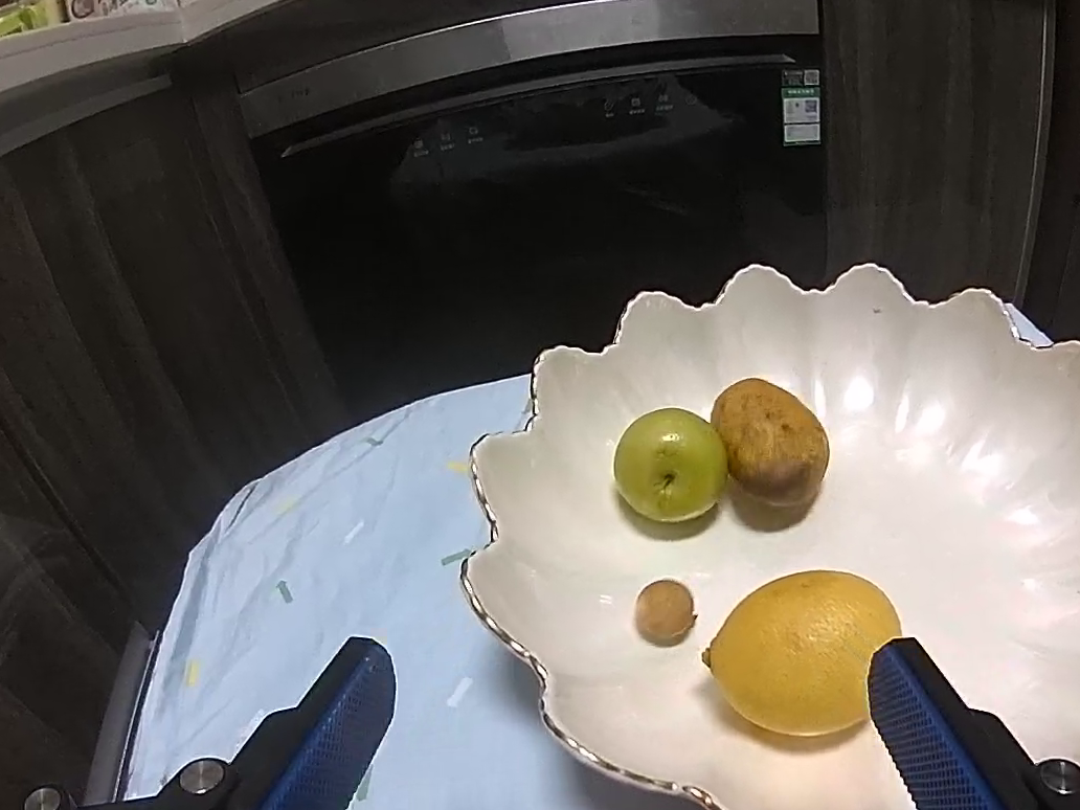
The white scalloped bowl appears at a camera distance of 10.0 inches.
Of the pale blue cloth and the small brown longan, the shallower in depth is the small brown longan.
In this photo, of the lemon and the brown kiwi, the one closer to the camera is the lemon.
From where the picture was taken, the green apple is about 10.2 inches away.
